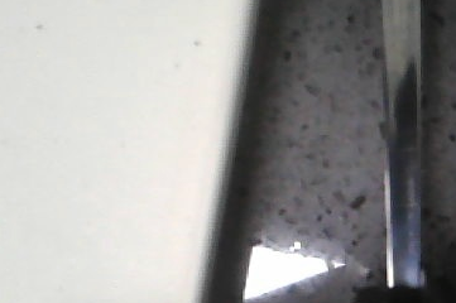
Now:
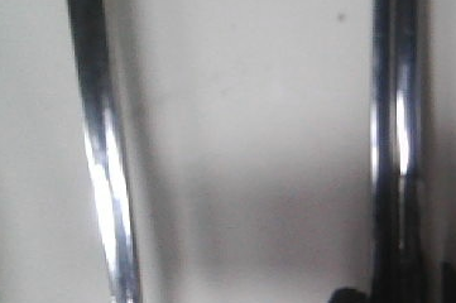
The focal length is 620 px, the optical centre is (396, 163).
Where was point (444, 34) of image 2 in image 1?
out of view
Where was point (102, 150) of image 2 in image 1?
out of view
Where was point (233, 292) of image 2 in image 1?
out of view
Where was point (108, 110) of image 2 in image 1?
out of view
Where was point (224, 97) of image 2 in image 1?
out of view
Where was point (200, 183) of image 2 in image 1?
out of view
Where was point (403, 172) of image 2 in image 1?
out of view
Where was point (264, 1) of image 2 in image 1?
out of view
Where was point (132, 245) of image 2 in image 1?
out of view
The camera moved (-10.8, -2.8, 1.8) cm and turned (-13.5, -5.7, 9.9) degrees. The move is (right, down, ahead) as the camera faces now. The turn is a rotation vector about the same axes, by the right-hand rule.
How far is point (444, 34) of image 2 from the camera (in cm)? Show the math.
Same point in image 1: out of view, so can't triangulate
Depth by eye ≈ 11.1 cm
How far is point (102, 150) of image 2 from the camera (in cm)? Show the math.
Same point in image 1: out of view, so can't triangulate
Depth by eye ≈ 12.6 cm
